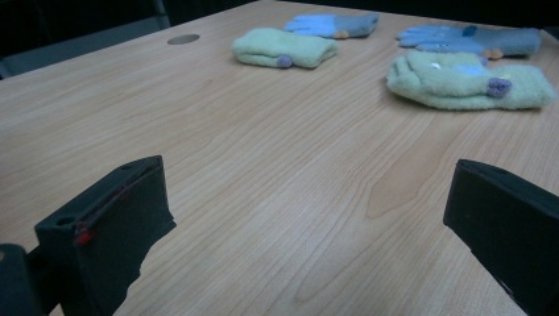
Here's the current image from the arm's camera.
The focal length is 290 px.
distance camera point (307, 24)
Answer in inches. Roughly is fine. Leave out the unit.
16
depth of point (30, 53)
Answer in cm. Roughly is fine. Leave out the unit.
132
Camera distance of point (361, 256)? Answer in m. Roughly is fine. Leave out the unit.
0.14
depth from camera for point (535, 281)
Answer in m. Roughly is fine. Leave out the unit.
0.06
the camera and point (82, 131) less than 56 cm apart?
Yes.
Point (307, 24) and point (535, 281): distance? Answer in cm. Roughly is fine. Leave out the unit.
41
